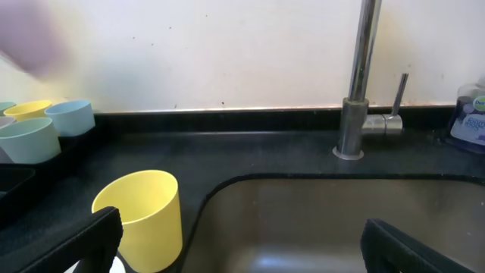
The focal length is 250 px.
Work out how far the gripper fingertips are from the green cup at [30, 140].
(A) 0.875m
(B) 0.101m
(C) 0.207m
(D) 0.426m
(D) 0.426m
